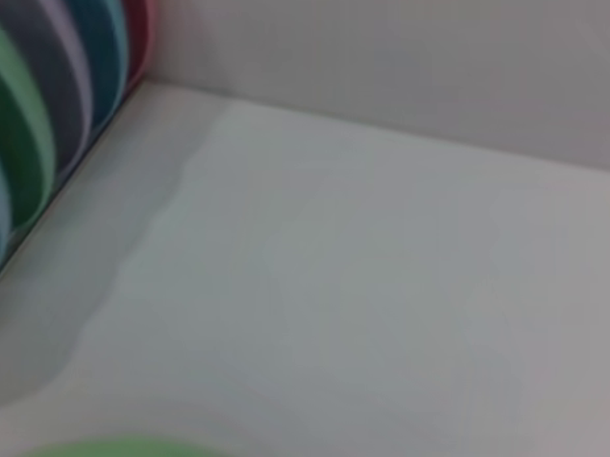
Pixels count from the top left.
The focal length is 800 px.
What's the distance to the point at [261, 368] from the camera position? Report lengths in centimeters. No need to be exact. I'd estimate 34 cm.
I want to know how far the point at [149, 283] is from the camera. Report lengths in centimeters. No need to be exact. Looks like 39 cm.
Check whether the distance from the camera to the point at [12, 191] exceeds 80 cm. No
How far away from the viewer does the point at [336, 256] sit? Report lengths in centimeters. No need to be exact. Maybe 38 cm.
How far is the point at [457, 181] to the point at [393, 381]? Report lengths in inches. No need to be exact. About 5 in.
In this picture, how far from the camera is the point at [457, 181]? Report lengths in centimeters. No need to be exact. It's about 40 cm away.
